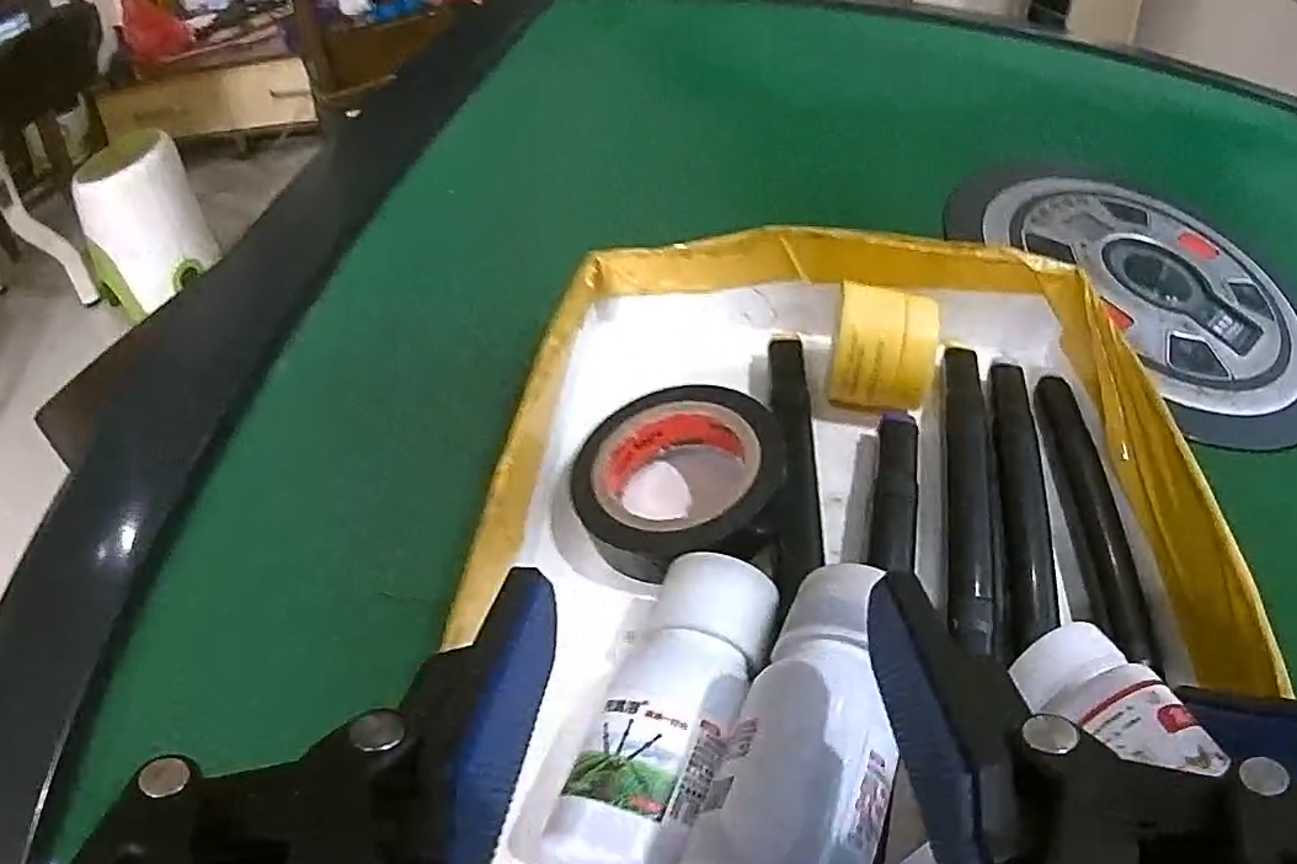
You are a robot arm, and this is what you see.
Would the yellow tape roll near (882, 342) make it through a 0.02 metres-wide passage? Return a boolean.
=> false
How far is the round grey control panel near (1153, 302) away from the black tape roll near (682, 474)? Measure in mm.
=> ~257 millimetres
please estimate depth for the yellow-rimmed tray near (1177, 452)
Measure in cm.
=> 19.2 centimetres or so.
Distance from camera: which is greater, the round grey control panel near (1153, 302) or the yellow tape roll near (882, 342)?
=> The round grey control panel is deeper.
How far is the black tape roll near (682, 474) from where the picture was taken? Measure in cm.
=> The camera is 21.7 centimetres from the black tape roll near (682, 474).
